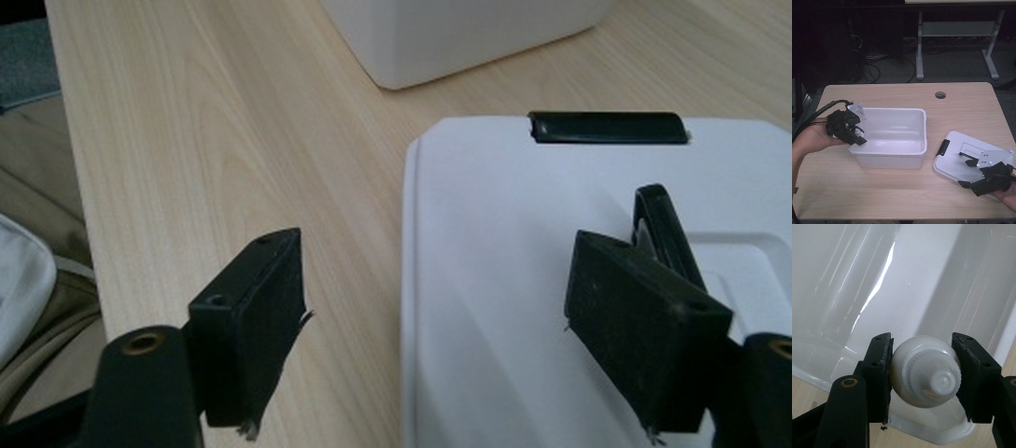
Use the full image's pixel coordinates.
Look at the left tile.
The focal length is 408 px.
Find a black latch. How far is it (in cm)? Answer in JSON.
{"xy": [605, 128], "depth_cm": 17.9}
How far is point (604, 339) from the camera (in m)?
0.088
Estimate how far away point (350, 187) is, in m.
0.200
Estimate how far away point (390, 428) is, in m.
0.149
